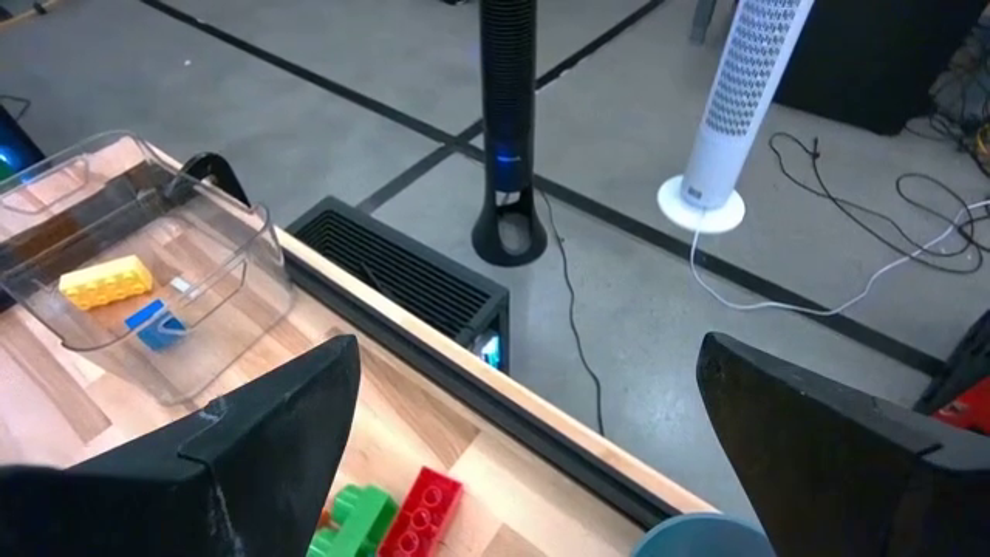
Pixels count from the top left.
1. To measure how far the blue block at <163, 331> is from the gripper, holding the tape's zero end at the blue block at <163, 331>, which way would the tape run as seen from the camera, left or right?
Right.
2. If the blue block at <163, 331> tows the red block at <424, 517> behind it, which way is the pair heading in the image, right or left?
Left.
